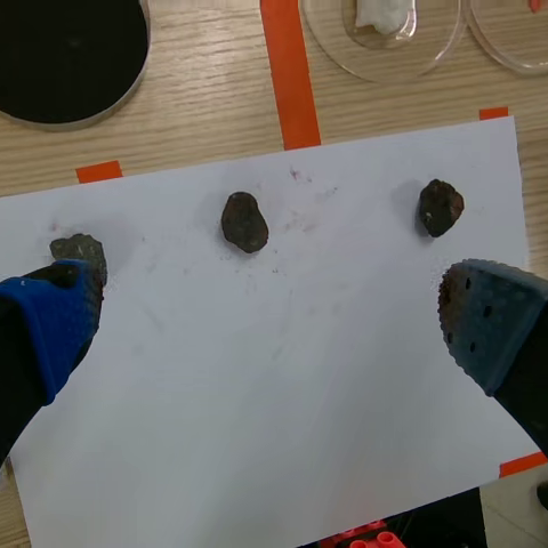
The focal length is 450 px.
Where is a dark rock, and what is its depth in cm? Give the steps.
Location: (243, 223)
Endpoints: (231, 196), (254, 251)
Size in the image = √((254 - 231)² + (251 - 196)²) = 60 px
Physical size ≈ 2.9 cm
Depth = focal length · physical size / size in the image = 450 · 2.9 / 60 = 21.8 cm
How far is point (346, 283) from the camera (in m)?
0.239
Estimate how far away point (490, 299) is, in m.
0.093
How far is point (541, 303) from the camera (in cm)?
8.1
